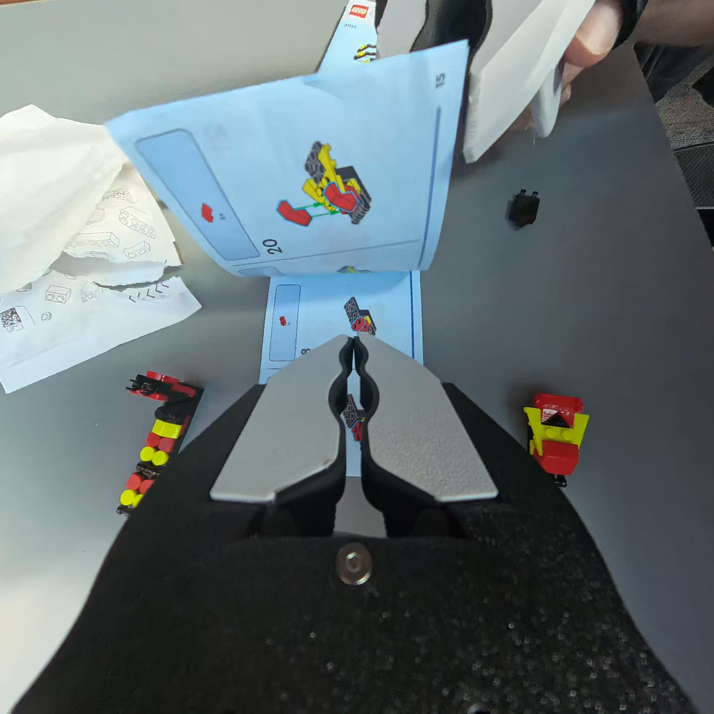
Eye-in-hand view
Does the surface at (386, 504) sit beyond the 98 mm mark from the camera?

no

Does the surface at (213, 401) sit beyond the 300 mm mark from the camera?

no

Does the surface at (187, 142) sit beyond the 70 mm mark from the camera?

yes

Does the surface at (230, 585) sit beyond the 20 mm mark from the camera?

yes

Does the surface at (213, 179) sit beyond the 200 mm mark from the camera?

no

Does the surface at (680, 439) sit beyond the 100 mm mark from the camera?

yes

